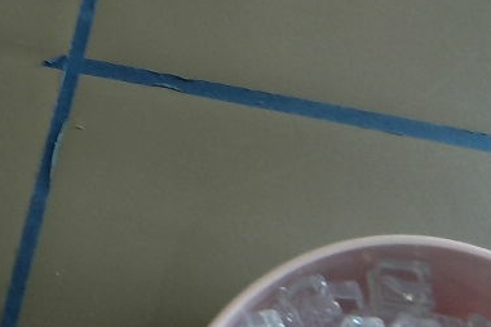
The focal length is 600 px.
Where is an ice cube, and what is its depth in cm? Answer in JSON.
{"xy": [399, 286], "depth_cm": 26.6}
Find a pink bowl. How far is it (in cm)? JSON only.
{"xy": [477, 279], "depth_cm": 25.3}
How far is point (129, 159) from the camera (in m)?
0.35
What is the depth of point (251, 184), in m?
0.34
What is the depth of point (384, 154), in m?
0.34
